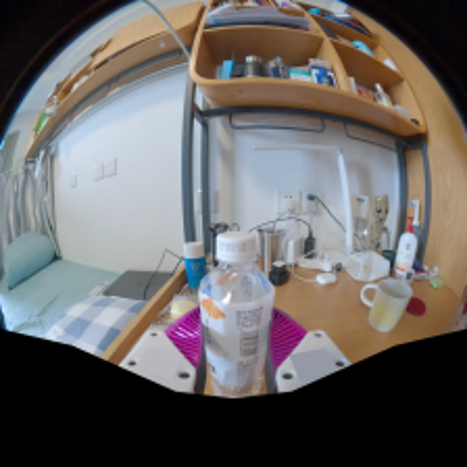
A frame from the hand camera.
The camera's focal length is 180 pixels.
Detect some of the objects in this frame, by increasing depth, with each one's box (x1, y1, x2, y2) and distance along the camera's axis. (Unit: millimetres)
1. blue bottle with white cap: [183, 242, 206, 290], 397 mm
2. clear plastic box: [346, 250, 390, 281], 402 mm
3. stainless steel cup: [259, 229, 286, 273], 508 mm
4. white charger: [286, 236, 304, 265], 512 mm
5. black laptop: [102, 271, 173, 300], 640 mm

